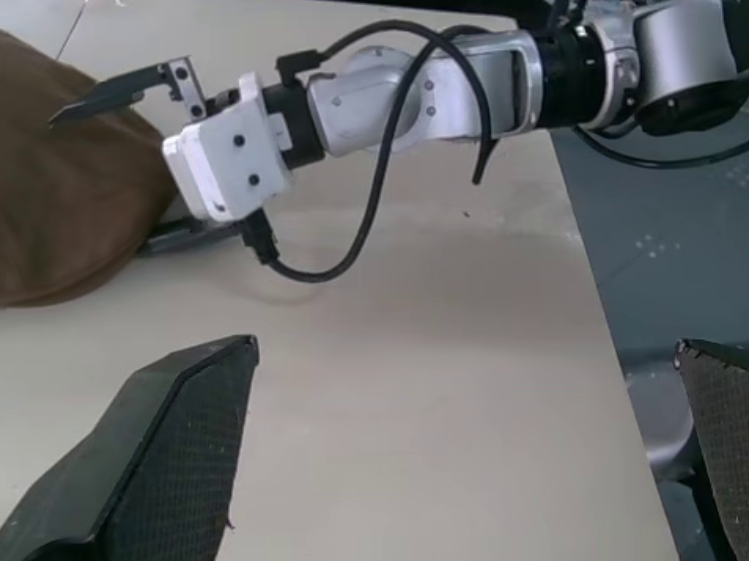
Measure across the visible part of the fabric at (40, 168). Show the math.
Physical span ≈ 14.8 cm
Endpoints: (40, 54), (40, 304)
Apparent span = 304 − 54 = 250 px
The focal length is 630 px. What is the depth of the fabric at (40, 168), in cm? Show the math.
Distance from the camera = focal length × physical span / apparent span = 630 × 14.8 / 250 = 37.3 cm
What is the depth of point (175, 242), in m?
0.392
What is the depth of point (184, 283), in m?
0.390
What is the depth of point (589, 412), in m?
0.364
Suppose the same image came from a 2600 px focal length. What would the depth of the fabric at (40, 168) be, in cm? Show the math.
Distance from the camera = focal length × physical span / apparent span = 2600 × 14.8 / 250 = 153.9 cm
